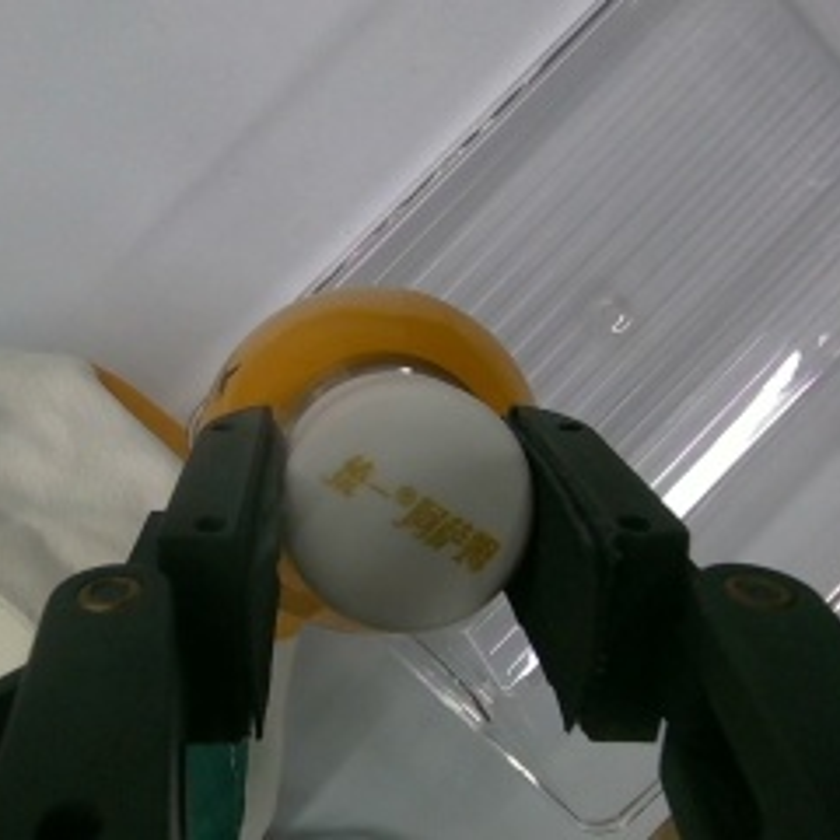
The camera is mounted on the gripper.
Tell me if the white cap seen at 407,470 would slide into a 4.7 cm opening without touching the sides.
(A) No (B) Yes
(B)

How far away from the viewer does the white cap seen at 407,470 sit?
(A) 6.3 cm (B) 9.0 cm
(B)

